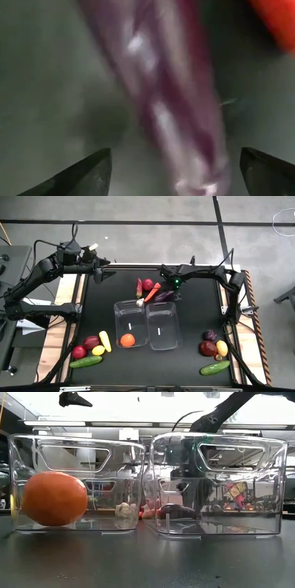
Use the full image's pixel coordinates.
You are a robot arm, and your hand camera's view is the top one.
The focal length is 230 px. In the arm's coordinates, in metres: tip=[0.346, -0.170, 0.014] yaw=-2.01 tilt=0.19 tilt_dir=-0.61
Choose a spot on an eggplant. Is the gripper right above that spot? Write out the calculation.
Eggplant: at (168, 96)
Where the gripper would land: (181, 158)
Offset right in the picture ≈ -0.007 m
Offset up in the picture ≈ 0.029 m
Picture right, in the arm's axes = (cos(yaw), sin(yaw)) = (cos(-2.01), sin(-2.01)) = (-0.425, -0.905)
Picture up, in the arm's axes = (-sin(yaw), cos(yaw)) = (0.905, -0.425)
Move = offset right × picture right + offset up × picture up = -0.007 × (-0.425, -0.905) + 0.029 × (0.905, -0.425) = (0.029, -0.006) m
Target = tip + move = (0.346, -0.170) + (0.029, -0.006) = (0.375, -0.176) m
Length of the move = √(0.029² + (-0.006)²) = 0.030 m
Lined up (within 0.02 m)? 0.030 ≥ 0.02, so no
